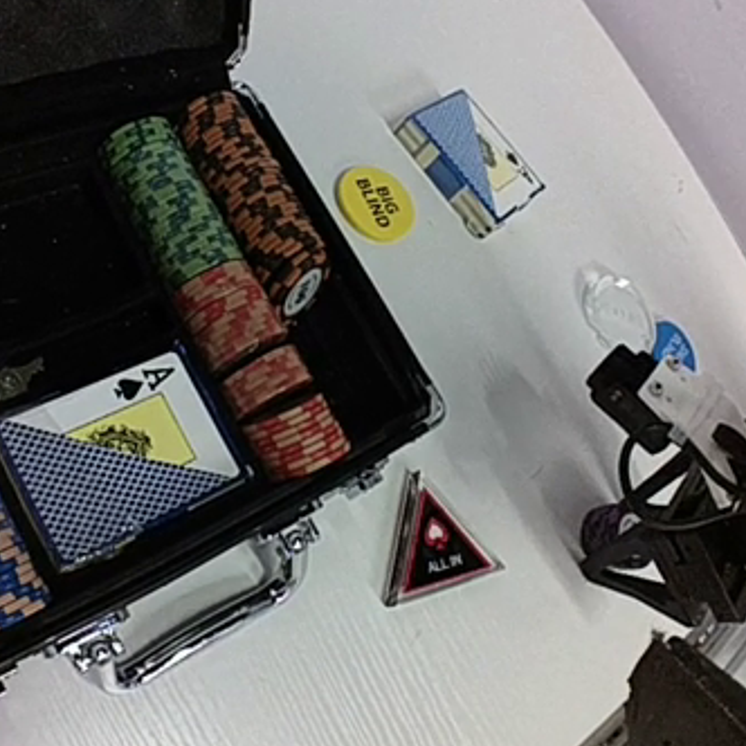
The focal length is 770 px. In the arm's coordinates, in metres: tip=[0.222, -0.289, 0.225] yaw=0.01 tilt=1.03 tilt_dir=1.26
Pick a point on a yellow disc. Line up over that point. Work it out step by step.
Yellow disc: at (371, 198)
Where the gripper would land: (50, 683)
Offset right in the picture ≈ 0.149 m
Offset up in the picture ≈ 0.272 m
Picture right, in the arm's axes = (cos(yaw), sin(yaw)) = (cos(0.01), sin(0.01)) = (1.000, 0.010)
Picture up, in the arm's axes = (-sin(yaw), cos(yaw)) = (-0.010, 1.000)
Move = offset right × picture right + offset up × picture up = 0.149 × (1.000, 0.010) + 0.272 × (-0.010, 1.000) = (0.146, 0.273) m
New position = tip + move = (0.222, -0.289) + (0.146, 0.273) = (0.368, -0.016) m
Length of the move = √(0.146² + 0.273²) = 0.310 m
Already lined up (within 0.02 m)? 0.310 ≥ 0.02, so no
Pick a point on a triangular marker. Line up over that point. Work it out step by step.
Triangular marker: at (437, 553)
Where the gripper would land: (50, 683)
Offset right in the picture ≈ 0.180 m
Offset up in the picture ≈ 0.069 m
Picture right, in the arm's axes = (cos(yaw), sin(yaw)) = (cos(0.01), sin(0.01)) = (1.000, 0.010)
Picture up, in the arm's axes = (-sin(yaw), cos(yaw)) = (-0.010, 1.000)
Move = offset right × picture right + offset up × picture up = 0.180 × (1.000, 0.010) + 0.069 × (-0.010, 1.000) = (0.179, 0.071) m
New position = tip + move = (0.222, -0.289) + (0.179, 0.071) = (0.401, -0.218) m
Length of the move = √(0.179² + 0.071²) = 0.193 m
Already lined up (within 0.02 m)? 0.193 ≥ 0.02, so no
